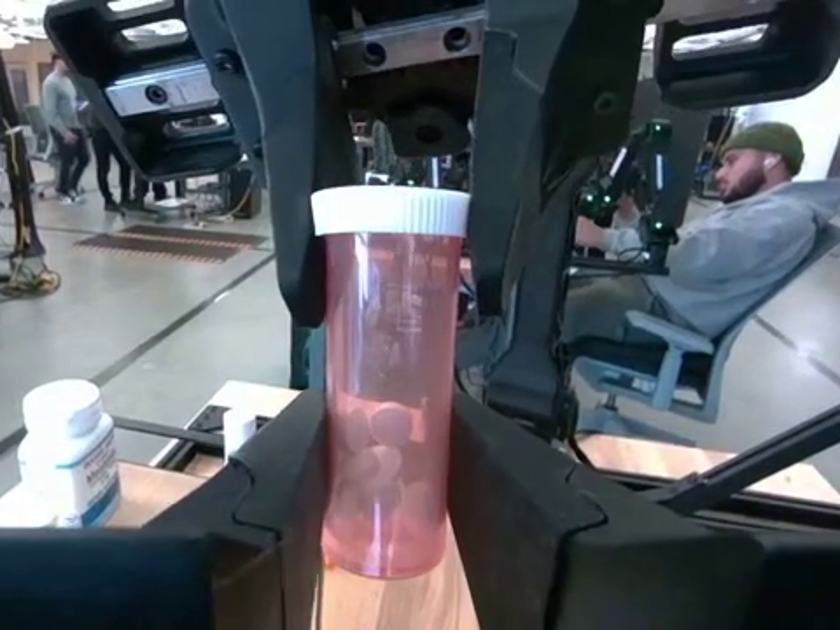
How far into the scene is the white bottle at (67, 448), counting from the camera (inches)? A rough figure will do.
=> The camera is 12in from the white bottle at (67, 448).
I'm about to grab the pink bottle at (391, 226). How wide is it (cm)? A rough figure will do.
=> About 2cm.
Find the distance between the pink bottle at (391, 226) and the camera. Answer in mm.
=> Around 89mm.
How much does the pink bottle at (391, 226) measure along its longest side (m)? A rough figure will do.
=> I'd put the pink bottle at (391, 226) at 0.06m.
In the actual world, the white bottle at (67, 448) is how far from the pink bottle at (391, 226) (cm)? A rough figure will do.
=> 29cm
